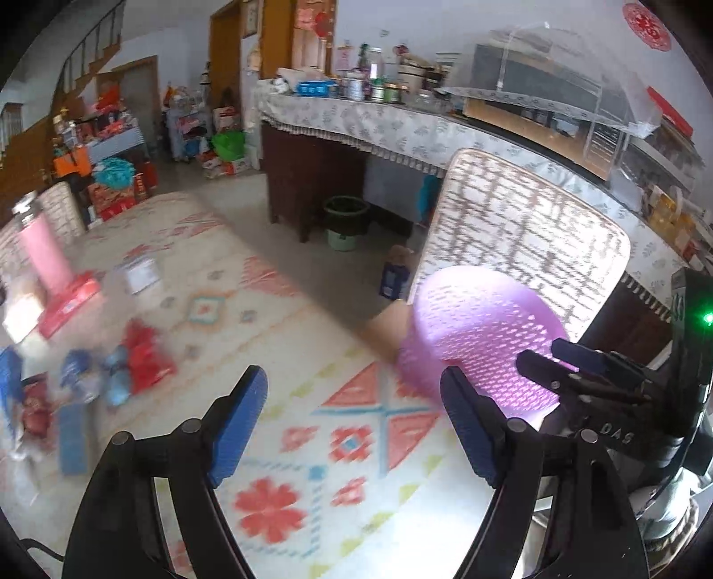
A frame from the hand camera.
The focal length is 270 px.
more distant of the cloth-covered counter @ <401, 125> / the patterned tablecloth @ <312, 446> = cloth-covered counter
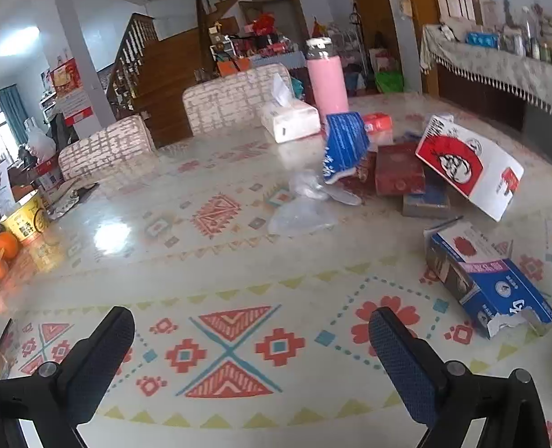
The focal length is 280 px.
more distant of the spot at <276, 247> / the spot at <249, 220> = spot at <249, 220>
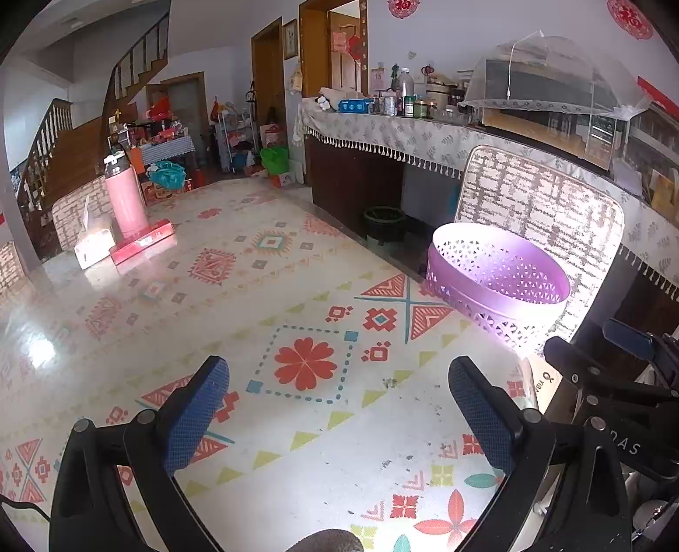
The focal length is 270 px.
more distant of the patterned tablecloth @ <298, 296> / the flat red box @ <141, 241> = flat red box
